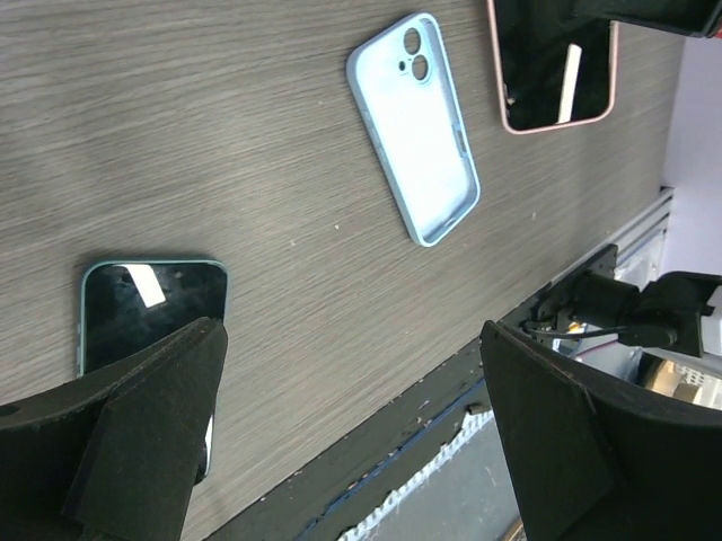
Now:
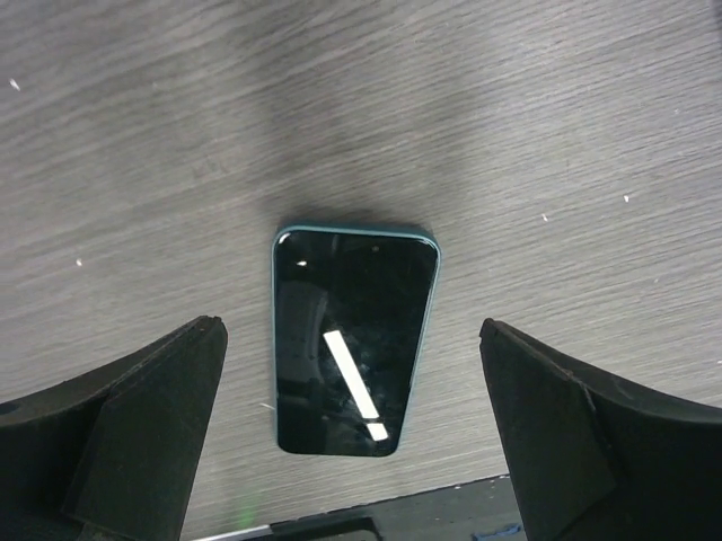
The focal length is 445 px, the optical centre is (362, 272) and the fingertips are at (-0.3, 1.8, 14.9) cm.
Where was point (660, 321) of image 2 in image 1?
[371, 309]
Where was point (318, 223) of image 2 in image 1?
[125, 258]
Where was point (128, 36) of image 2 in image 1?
out of view
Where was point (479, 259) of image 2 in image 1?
[254, 279]
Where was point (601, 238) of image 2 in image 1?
[328, 254]
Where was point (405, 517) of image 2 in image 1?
out of view
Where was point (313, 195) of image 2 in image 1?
[116, 236]
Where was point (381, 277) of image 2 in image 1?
[185, 299]
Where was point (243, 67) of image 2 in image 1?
[49, 127]
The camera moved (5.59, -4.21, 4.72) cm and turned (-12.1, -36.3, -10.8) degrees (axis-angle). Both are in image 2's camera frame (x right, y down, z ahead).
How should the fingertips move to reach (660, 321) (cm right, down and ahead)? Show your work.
In image 1: (371, 309)
Lens distortion: small
Corrected for the turn = (371, 309) rotated by (12.1, 36.3, 10.8) degrees = (703, 243)
Shift in y = 243 − 321 = -78 px
Pixels from centre = 243 − 272 = -29 px
Depth = (focal length × move down − pixels from centre × move ahead) ÷ shift = (445 × (-4.21) − (-29) × 4.72) ÷ (-78) = (-1873.45 − (-136.88)) ÷ (-78) = -1736.57 ÷ (-78) = 22.3 cm
Right of the camera ≈ 15.2 cm
Down from the camera ≈ 2.5 cm
Offset = (right, down, depth) − fingertips = (15.2, 2.5, 22.3) − (-0.3, 1.8, 14.9) = (15.5, 0.7, 7.4) cm
Between the fingers? no
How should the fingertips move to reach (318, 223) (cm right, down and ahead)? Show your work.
In image 1: (125, 258)
Lens distortion: small
Corrected for the turn = (125, 258) rotated by (12.1, 36.3, 10.8) degrees = (439, 151)
Shift in x = 439 − 318 = 121 px
Pixels from centre = 439 − 362 = 77 px
Depth = (focal length × move right − pixels from centre × move ahead) ÷ shift = (445 × 5.59 − 77 × 4.72) ÷ 121 = (2487.55 − 363.44) ÷ 121 = 2124.11 ÷ 121 = 17.6 cm
Right of the camera = (x − centre x) × depth ÷ focal length = (318 − 362) × 17.6 ÷ 445 = -1.7 cm
Down from the camera = (y − centre y) × depth ÷ focal length = (223 − 272) × 17.6 ÷ 445 = -1.9 cm
Offset = (right, down, depth) − fingertips = (-1.7, -1.9, 17.6) − (-0.3, 1.8, 14.9) = (-1.4, -3.7, 2.7) cm
Between the fingers? no
